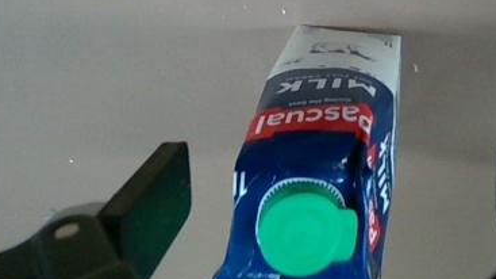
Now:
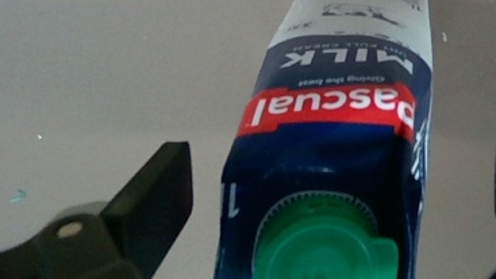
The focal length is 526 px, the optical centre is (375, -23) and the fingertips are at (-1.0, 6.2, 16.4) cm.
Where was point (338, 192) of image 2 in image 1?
[316, 179]
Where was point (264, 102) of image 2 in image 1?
[264, 117]
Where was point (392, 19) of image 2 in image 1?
[365, 55]
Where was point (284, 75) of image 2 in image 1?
[279, 98]
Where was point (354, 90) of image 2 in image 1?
[328, 107]
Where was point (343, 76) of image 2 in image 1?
[321, 98]
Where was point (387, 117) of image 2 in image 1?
[351, 126]
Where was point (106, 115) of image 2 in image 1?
[129, 141]
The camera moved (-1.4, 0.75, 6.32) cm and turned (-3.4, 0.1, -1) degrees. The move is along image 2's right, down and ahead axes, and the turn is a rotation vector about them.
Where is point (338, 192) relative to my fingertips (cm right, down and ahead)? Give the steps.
Match in image 1: (316, 179)
Lens distortion: small
Corrected for the turn = (316, 179) rotated by (3.4, -0.1, 1) degrees = (313, 143)
Disparity in y = 143 − 192 = -49 px
Pixels from centre = 143 − (-23) = 166 px
Depth = (focal length × move down − pixels from centre × move ahead) / disparity = (526 × 0.75 − 166 × 6.32) / (-49) = (394.5 − 1049.12) / (-49) = -654.62 / (-49) = 13.4 cm
Right of the camera = (x − centre x) × depth / focal length = (338 − 375) × 13.4 / 526 = -0.9 cm
Down from the camera = (y − centre y) × depth / focal length = (192 − (-23)) × 13.4 / 526 = 5.5 cm
From the fingertips = (right, down, depth) − fingertips = (-0.9, 5.5, 13.4) − (-1.0, 6.2, 16.4) = (0.1, -0.7, -3.0) cm
Between the fingers? maybe
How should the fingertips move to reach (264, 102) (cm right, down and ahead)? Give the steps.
Match in image 1: (264, 117)
Lens distortion: small, but the point shifts too little to triangulate reliably
Depth by eye ≈ 15.8 cm
Right of the camera = (x − centre x) × depth / focal length = (264 − 375) × 15.8 / 526 = -3.3 cm
Down from the camera = (y − centre y) × depth / focal length = (102 − (-23)) × 15.8 / 526 = 3.8 cm
From the fingertips = (right, down, depth) − fingertips = (-3.3, 3.8, 15.8) − (-1.0, 6.2, 16.4) = (-2.3, -2.4, -0.6) cm
Between the fingers? no
